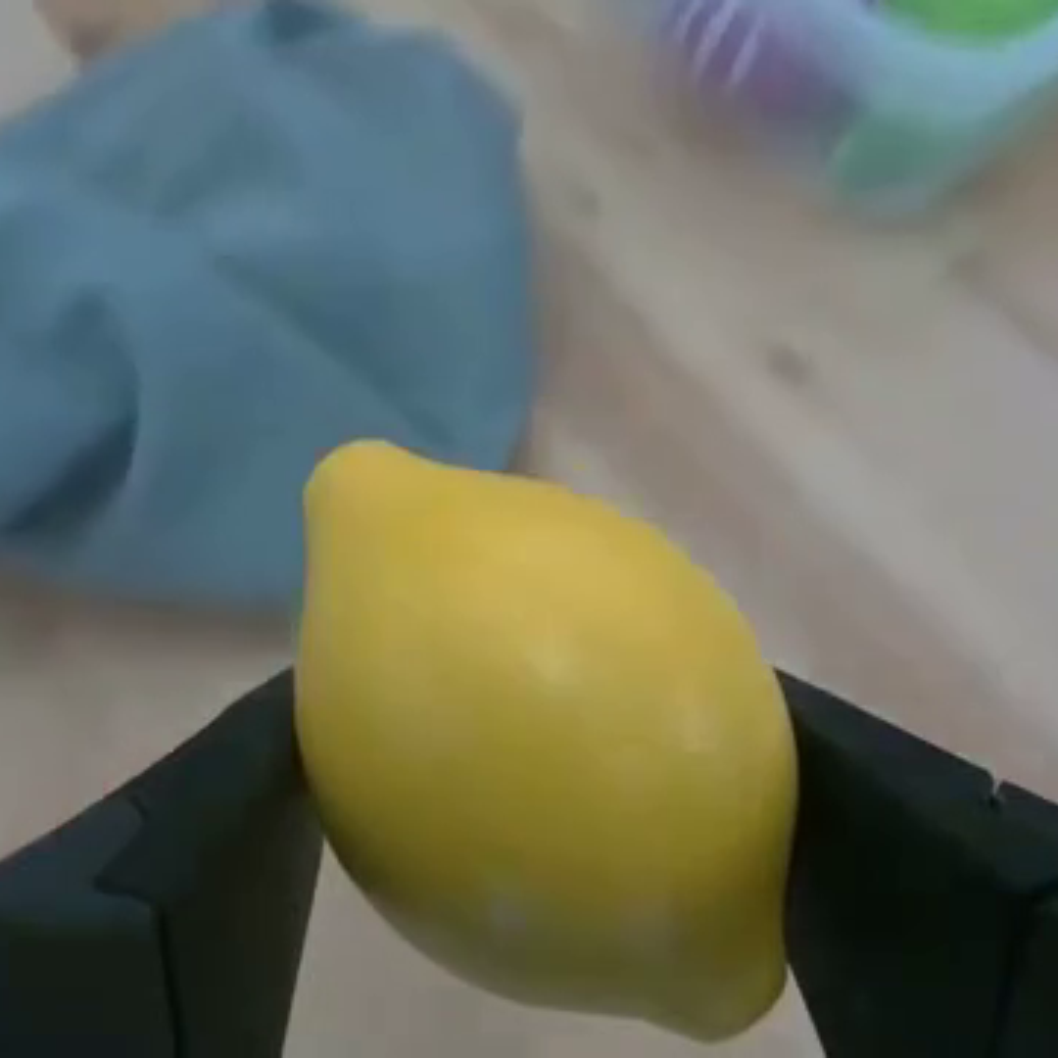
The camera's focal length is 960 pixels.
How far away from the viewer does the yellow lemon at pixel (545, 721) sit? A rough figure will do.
7 centimeters
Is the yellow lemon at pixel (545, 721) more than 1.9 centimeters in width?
Yes
